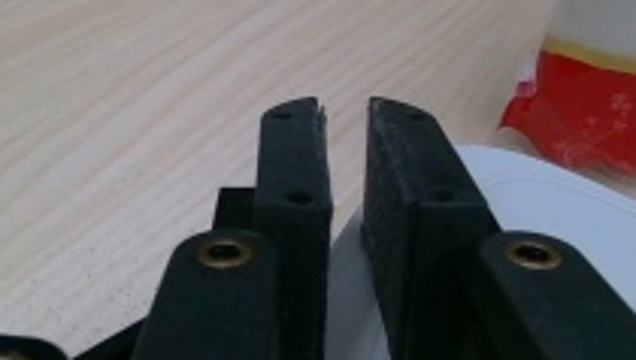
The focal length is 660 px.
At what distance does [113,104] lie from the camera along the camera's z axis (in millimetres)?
261

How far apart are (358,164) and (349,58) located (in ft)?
0.191

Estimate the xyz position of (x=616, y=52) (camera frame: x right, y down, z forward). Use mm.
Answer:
(97, -41, 214)

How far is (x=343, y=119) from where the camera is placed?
0.895 feet

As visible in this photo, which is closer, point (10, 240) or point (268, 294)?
point (268, 294)

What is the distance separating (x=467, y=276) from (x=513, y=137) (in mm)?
210

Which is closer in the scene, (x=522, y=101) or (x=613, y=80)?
(x=613, y=80)

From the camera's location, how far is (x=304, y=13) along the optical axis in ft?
1.006

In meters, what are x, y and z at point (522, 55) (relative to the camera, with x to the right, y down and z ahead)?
(0.096, -0.059, 0.311)

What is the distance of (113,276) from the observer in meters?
0.220

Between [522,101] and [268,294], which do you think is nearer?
[268,294]

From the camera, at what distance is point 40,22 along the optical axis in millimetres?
280

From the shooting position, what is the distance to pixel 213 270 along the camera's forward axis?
0.074 m

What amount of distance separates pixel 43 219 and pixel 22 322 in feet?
0.125

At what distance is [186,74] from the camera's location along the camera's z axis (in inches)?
10.84

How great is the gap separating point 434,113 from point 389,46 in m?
0.042

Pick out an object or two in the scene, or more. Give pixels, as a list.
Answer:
- white lid (631, 294)

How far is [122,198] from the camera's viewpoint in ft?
0.779
